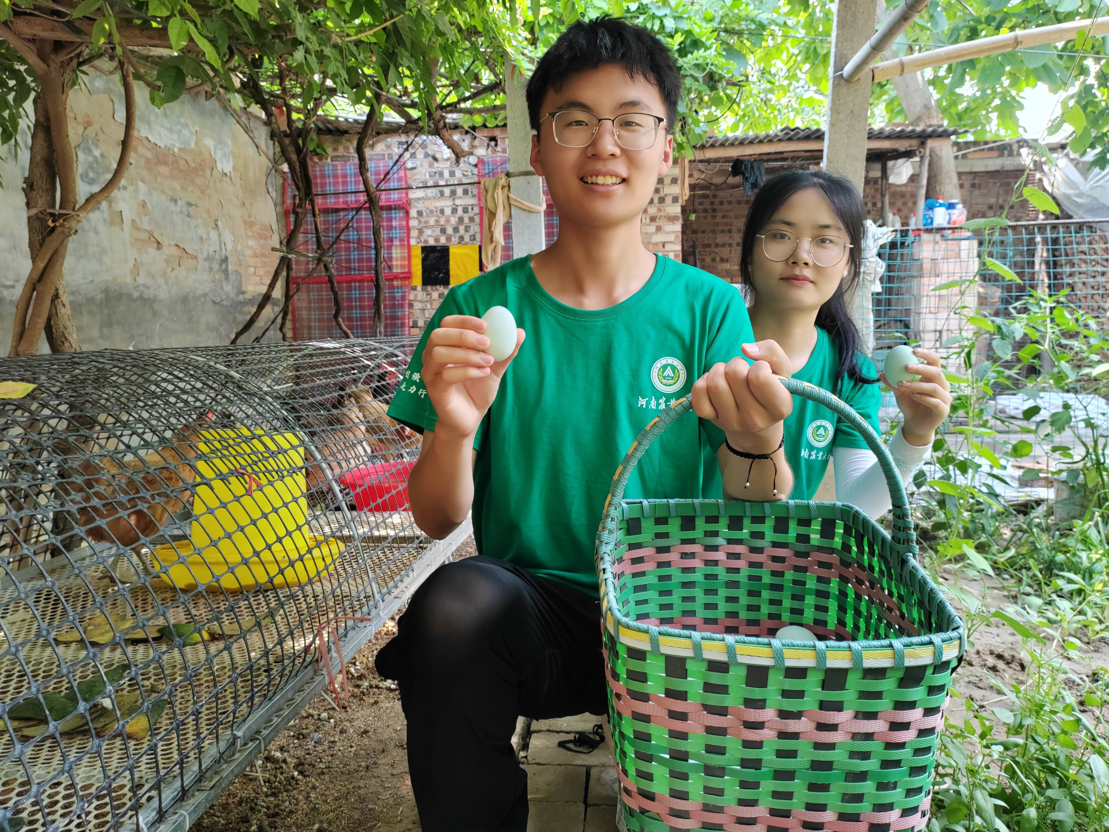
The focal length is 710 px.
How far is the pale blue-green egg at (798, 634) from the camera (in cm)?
117.0
